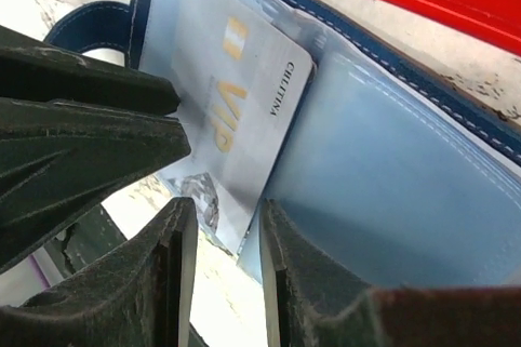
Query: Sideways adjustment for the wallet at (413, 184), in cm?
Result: 4.6 cm right, more or less.
